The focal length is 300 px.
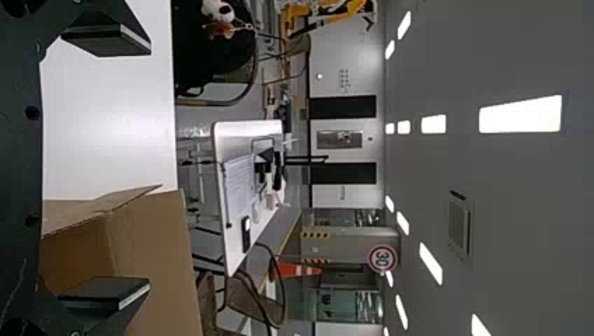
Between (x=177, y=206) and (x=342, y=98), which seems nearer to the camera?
(x=177, y=206)

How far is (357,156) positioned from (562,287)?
7.09 m

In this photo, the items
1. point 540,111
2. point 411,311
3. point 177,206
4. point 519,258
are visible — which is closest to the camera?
point 177,206

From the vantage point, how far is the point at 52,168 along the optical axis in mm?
341

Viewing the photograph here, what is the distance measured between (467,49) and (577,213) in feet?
8.14

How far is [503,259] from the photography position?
2.95 m

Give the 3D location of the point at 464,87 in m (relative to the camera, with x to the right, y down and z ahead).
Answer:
(2.131, -1.015, 3.843)

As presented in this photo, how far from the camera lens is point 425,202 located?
5591mm

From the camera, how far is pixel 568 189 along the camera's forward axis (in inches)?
83.61

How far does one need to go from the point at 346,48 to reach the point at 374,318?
8.26m

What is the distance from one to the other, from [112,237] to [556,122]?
282.8cm

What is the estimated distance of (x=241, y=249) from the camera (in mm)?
1300

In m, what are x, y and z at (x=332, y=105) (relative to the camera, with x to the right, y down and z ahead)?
(1.047, -1.815, 8.994)

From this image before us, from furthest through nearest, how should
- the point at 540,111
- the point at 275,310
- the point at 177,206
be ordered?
the point at 540,111
the point at 275,310
the point at 177,206

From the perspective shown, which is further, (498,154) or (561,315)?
(498,154)

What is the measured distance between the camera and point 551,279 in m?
2.30

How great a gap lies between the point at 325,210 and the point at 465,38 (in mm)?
6511

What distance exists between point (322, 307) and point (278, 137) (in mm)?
9159

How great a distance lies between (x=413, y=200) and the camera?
634.1cm

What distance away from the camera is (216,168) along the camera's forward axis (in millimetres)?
1084

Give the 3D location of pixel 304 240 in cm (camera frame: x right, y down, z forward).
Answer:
(20.0, 200.4, 827.9)

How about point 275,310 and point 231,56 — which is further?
point 275,310

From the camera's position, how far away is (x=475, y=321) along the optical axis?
3.50m
